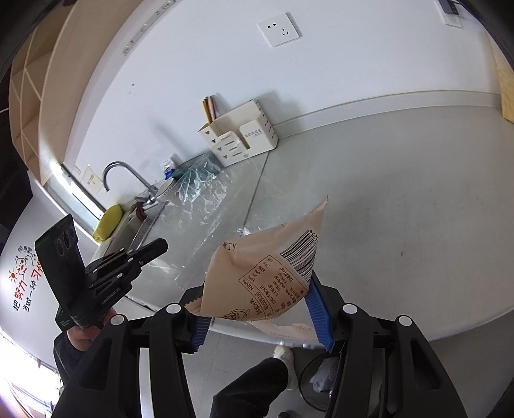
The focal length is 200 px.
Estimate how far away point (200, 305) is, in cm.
8.4
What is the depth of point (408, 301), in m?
0.178
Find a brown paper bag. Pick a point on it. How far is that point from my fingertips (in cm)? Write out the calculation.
Where the fingertips would meet: pixel (260, 275), depth ≈ 12.9 cm
Brown paper bag: pixel (259, 273), depth ≈ 9.7 cm
Ahead = object depth - fingertip depth = 9.7 - 12.9 = -3.2 cm
Right of the fingertips ≈ -0.1 cm
Down from the fingertips ≈ -1.0 cm
Total distance = √(ahead² + right² + down²) = √((-3.2)² + (-0.1)² + (-1.0)²) = 3.4 cm
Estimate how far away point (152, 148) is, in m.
0.803
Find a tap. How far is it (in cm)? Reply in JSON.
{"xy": [152, 189], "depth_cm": 79.5}
